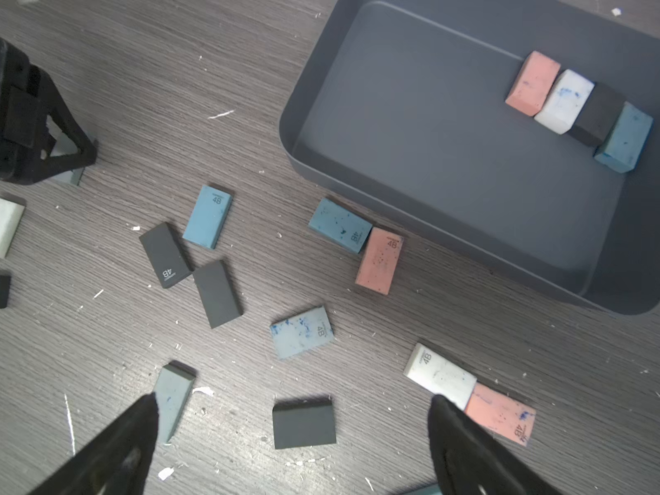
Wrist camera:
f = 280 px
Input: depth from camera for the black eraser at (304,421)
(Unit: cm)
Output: 19.7 cm.
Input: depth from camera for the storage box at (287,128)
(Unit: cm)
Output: 21.1 cm.
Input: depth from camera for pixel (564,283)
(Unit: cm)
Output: 23.1 cm.
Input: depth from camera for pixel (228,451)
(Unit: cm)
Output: 20.0 cm.
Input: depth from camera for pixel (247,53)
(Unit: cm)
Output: 24.7 cm.
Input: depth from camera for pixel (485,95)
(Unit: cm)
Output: 25.0 cm.
